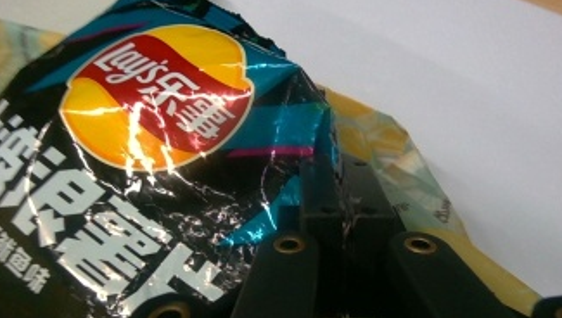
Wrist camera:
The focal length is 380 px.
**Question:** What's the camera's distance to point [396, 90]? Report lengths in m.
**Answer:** That's 0.228 metres.

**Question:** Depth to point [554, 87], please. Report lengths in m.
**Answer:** It's about 0.211 metres away.

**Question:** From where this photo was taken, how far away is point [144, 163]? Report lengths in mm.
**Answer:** 102 millimetres from the camera.

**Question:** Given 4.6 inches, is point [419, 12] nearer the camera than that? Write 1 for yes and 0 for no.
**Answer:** 0

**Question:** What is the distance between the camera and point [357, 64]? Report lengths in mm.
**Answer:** 245 millimetres, roughly.

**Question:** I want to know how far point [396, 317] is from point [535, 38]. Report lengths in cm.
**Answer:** Roughly 24.0 centimetres in a straight line.

